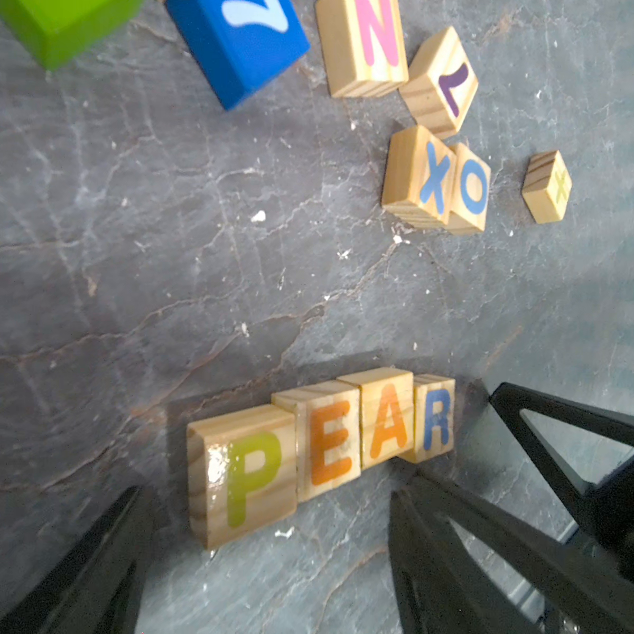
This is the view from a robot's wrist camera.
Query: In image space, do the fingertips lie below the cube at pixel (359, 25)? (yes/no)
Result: Yes
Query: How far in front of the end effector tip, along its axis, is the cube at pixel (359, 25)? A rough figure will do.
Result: Roughly 84 millimeters
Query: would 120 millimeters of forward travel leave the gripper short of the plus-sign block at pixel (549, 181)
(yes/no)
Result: Yes
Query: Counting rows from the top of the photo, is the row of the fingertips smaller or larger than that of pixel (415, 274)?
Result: Larger
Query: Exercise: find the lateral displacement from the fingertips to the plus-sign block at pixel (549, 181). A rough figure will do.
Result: 169 millimeters to the right
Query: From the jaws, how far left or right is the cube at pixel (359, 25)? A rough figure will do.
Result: 31 millimeters to the right
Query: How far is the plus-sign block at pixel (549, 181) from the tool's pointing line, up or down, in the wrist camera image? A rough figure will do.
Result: 56 millimeters up
